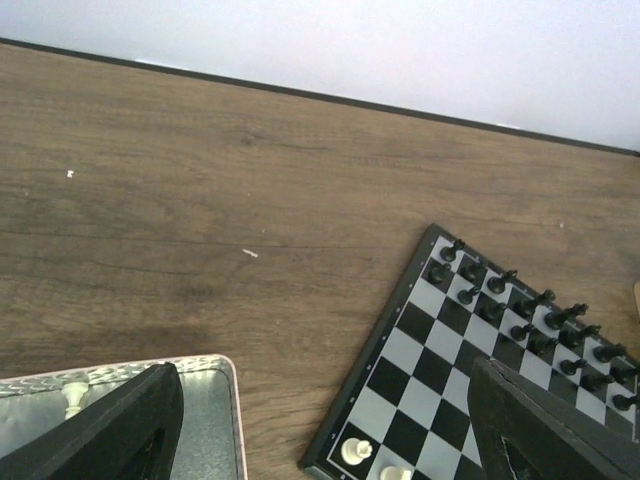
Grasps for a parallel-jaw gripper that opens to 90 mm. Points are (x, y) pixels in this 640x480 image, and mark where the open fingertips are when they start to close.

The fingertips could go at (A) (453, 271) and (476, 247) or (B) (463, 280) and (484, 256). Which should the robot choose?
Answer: B

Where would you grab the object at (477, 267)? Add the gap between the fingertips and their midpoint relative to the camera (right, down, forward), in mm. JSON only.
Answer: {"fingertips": [[465, 259], [483, 278]], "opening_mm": 27, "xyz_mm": [161, 27, 419]}

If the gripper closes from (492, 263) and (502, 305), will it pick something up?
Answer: Yes

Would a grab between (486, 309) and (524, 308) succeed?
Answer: No

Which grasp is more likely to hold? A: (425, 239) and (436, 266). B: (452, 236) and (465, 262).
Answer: B

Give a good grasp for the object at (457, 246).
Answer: [[443, 234], [466, 269]]

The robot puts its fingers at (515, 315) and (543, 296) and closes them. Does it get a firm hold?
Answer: Yes

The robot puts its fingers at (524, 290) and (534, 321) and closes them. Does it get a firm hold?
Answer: Yes

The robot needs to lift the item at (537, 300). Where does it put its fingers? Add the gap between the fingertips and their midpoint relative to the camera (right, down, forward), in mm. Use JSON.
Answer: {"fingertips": [[519, 292], [538, 320]], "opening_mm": 33, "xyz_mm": [214, 66, 406]}

